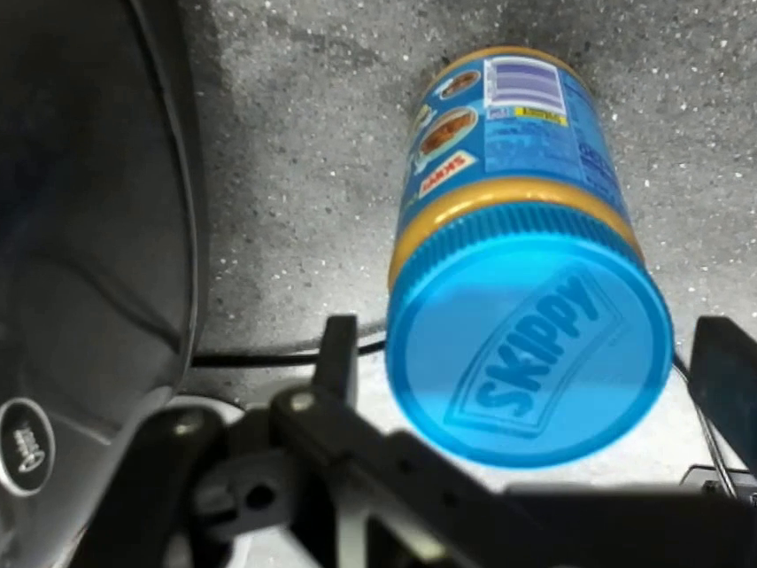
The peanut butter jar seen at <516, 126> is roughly 2.7 inches across.
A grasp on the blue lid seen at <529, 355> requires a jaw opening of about 2.7 inches.
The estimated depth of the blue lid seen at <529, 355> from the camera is 6.5 inches.
